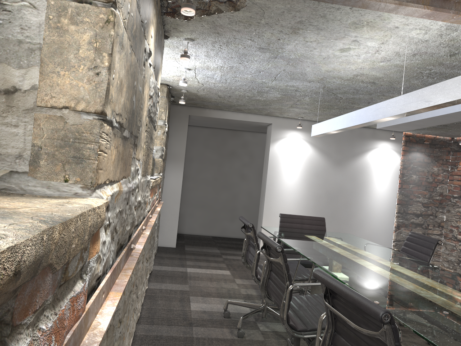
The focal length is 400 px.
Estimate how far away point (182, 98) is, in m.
4.85
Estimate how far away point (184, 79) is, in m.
3.81
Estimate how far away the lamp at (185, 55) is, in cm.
298.9
